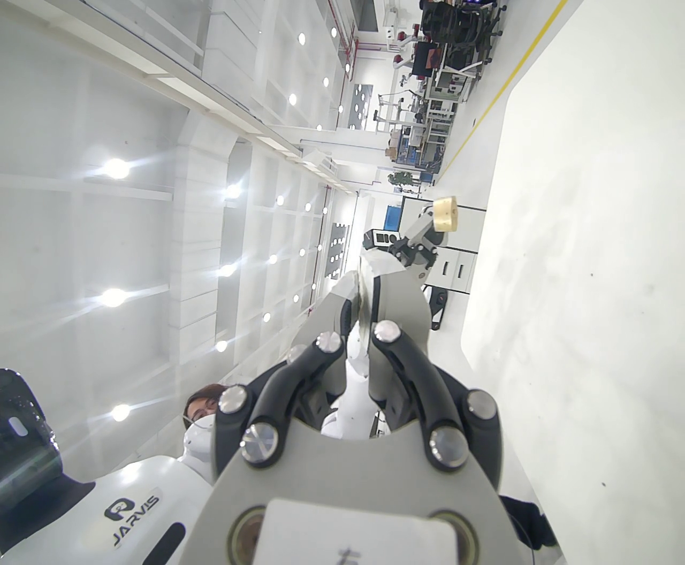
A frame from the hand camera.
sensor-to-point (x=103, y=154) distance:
2503 mm.
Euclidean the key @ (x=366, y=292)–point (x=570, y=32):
487 mm.
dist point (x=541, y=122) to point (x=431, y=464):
510 mm.
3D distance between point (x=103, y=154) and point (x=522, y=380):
3807 mm.
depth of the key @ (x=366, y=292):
111 mm.
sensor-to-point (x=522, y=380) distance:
325 mm.
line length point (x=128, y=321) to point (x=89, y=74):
2797 mm.
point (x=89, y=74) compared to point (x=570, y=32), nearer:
Point (x=570, y=32).
